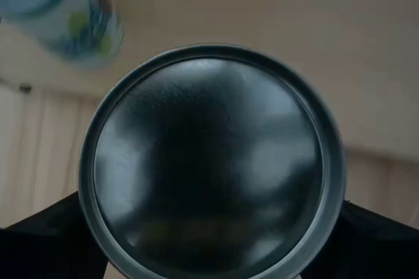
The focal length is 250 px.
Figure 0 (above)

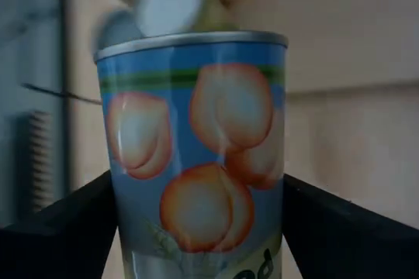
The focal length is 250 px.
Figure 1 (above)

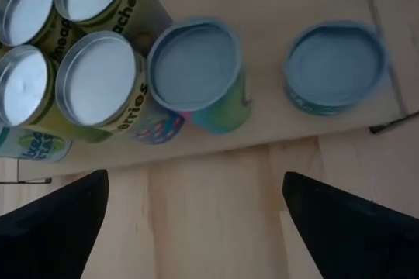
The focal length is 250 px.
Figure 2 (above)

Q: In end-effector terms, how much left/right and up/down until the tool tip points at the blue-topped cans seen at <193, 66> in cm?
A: Jog 0.1 cm to the left and 4.5 cm up.
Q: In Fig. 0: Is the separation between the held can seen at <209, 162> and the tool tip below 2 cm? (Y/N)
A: N
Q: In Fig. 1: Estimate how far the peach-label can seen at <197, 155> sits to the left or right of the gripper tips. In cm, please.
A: 0.5 cm to the left, roughly.
